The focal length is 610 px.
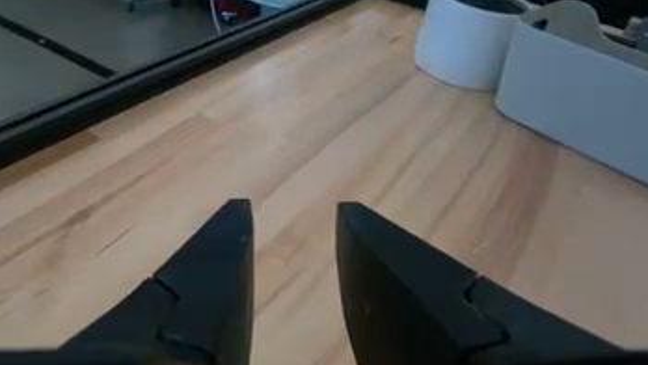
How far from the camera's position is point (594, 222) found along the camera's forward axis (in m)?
0.43

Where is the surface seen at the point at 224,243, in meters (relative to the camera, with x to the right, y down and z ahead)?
(-0.014, 0.009, 0.086)

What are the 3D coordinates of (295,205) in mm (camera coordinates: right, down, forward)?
(-19, 14, 377)

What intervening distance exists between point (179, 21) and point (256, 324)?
2.82 m

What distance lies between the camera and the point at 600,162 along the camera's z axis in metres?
0.51

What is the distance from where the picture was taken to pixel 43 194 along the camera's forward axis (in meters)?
0.34

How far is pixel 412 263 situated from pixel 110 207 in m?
0.29

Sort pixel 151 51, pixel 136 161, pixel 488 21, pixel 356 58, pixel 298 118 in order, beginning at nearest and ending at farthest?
pixel 136 161 → pixel 298 118 → pixel 488 21 → pixel 356 58 → pixel 151 51

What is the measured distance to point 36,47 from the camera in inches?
92.52

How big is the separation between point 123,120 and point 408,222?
0.21 m

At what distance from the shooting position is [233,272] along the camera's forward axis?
7.6 cm

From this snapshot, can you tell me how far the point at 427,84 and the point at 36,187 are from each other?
0.36 meters

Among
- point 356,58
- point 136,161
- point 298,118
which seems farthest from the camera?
point 356,58

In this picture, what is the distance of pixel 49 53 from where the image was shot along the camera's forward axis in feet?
7.69

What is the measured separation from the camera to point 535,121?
0.53 m

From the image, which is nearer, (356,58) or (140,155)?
(140,155)

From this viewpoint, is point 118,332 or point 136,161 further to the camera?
point 136,161

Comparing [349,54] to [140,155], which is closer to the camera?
[140,155]

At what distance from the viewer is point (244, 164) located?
1.321ft

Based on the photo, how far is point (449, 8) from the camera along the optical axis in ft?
1.84

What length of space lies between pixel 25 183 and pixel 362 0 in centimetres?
53.1

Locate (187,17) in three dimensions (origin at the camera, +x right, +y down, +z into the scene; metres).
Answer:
(-0.697, -0.836, 2.950)

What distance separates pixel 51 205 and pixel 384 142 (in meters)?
0.24
